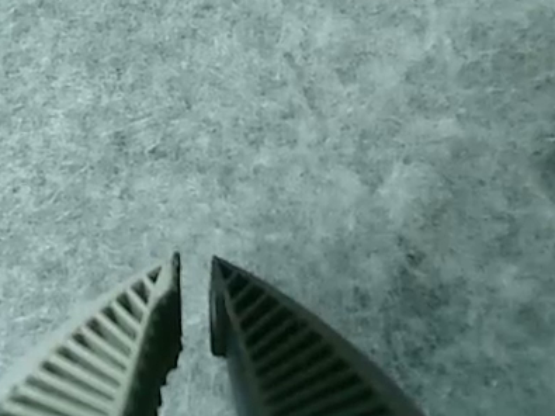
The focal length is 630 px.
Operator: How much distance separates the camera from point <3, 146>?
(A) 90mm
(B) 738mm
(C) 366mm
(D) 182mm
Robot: D
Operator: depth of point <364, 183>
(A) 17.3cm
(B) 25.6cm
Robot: A
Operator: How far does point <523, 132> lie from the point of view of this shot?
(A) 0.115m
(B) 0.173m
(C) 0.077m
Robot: B
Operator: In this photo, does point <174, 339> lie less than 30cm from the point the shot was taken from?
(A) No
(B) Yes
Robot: B
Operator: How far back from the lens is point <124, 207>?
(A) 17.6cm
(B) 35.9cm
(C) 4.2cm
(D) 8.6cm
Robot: A
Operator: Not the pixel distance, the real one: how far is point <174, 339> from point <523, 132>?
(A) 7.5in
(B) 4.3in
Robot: B
